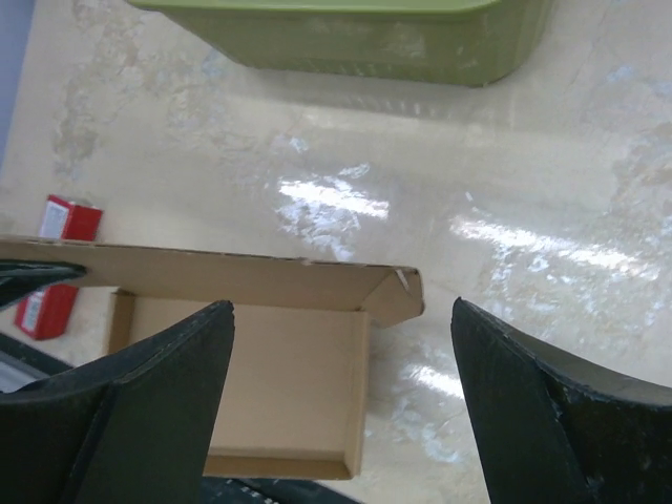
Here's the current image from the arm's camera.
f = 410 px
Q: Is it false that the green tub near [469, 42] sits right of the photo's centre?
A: no
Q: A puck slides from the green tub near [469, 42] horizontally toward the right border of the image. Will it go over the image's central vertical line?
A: no
